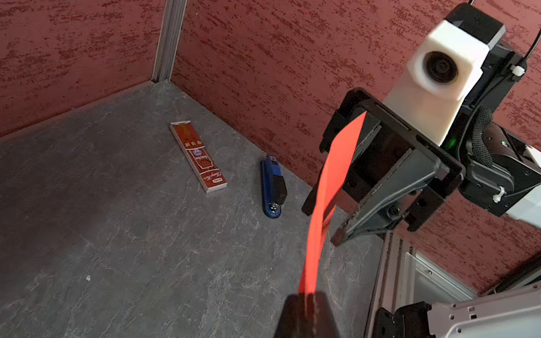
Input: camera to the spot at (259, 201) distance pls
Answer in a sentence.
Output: It's 71.3 cm away.
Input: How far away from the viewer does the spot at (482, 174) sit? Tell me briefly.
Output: Roughly 25.8 cm.
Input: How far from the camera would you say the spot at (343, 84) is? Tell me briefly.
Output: Estimated at 67.1 cm.
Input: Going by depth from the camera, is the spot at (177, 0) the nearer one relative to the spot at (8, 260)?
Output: No.
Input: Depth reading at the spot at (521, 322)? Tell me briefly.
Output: About 37.5 cm from the camera.
